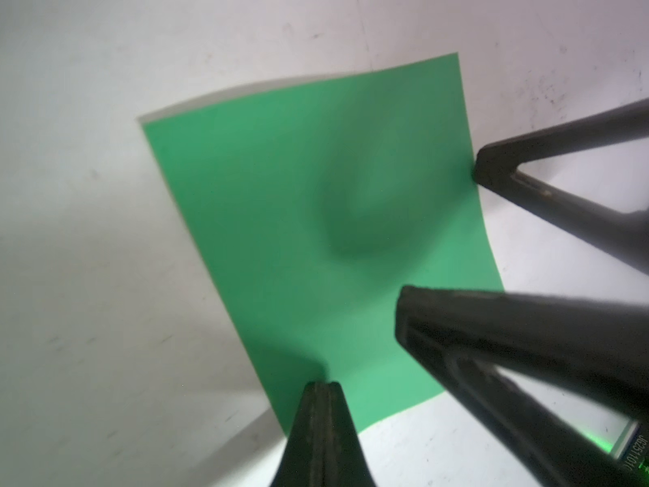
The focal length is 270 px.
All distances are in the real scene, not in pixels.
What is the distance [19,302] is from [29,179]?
0.085 ft

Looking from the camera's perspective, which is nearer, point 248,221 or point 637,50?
point 248,221

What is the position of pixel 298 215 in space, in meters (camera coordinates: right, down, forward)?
(-0.008, -0.008, 0.086)

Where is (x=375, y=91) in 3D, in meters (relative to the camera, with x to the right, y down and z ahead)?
(0.017, -0.048, 0.090)

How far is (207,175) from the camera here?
74 mm

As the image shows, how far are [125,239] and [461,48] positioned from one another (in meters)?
0.13

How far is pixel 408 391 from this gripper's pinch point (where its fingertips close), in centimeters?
4.3

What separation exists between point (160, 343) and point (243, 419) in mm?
36

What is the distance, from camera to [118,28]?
62 millimetres

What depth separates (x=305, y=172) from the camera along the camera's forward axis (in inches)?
3.30

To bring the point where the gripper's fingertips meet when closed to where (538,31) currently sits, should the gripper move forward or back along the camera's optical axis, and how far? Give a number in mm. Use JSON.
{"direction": "forward", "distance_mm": 31}

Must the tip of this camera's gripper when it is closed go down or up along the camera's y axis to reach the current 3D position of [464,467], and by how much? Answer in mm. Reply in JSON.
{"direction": "down", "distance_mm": 60}

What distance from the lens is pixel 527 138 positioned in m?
0.10

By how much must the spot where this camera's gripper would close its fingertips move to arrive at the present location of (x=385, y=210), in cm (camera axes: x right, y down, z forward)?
(2.1, -6.0, 0.3)

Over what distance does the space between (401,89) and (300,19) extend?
3.9 centimetres

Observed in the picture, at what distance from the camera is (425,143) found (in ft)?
0.34

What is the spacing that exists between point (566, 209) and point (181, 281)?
0.442ft

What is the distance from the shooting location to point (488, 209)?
124mm

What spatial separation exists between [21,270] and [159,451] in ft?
0.19

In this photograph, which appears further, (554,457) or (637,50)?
(637,50)

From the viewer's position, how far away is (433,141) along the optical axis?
0.342 ft

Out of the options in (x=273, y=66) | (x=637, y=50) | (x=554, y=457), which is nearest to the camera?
(x=554, y=457)

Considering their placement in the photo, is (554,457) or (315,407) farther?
(315,407)

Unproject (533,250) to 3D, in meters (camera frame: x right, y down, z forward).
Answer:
(0.109, 0.003, 0.142)

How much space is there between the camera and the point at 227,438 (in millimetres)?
87

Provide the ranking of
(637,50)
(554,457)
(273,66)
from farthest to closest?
(637,50) → (273,66) → (554,457)

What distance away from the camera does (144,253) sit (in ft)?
0.23
